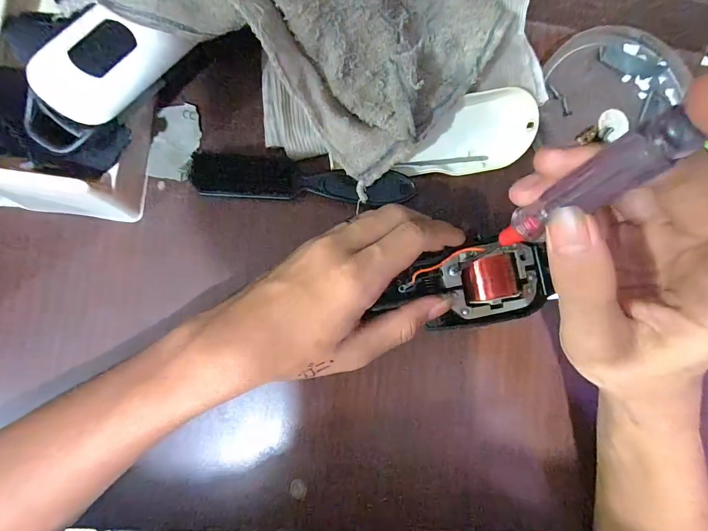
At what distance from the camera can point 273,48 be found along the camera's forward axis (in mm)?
184

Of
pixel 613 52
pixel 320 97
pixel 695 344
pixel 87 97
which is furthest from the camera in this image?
pixel 613 52

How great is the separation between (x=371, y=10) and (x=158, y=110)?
14.6 centimetres

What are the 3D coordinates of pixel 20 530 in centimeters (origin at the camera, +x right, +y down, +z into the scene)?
(-14.9, 11.9, 16.0)

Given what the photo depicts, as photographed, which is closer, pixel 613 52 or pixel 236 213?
pixel 236 213

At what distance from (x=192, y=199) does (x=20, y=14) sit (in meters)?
0.119

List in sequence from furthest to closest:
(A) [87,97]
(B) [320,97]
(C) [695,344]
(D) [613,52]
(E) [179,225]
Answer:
(D) [613,52] > (E) [179,225] > (B) [320,97] > (A) [87,97] > (C) [695,344]

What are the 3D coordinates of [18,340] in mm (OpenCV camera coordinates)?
(-198, 44, 210)

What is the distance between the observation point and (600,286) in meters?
0.133

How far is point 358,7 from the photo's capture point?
0.658 feet

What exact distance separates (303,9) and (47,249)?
0.203 m

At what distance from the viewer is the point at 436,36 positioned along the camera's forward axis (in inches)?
9.15

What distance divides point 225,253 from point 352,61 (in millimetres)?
141

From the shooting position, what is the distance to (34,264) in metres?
0.213

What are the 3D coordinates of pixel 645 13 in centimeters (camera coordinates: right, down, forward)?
(22.8, -19.6, 28.0)

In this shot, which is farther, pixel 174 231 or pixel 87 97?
pixel 174 231

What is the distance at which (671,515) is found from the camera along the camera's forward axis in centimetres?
19.1

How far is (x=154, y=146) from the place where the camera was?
230 mm

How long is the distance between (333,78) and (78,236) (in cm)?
18.1

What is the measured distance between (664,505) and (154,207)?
1.110ft

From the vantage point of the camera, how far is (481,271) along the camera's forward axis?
0.223 m

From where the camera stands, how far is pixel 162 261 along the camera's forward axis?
0.225m
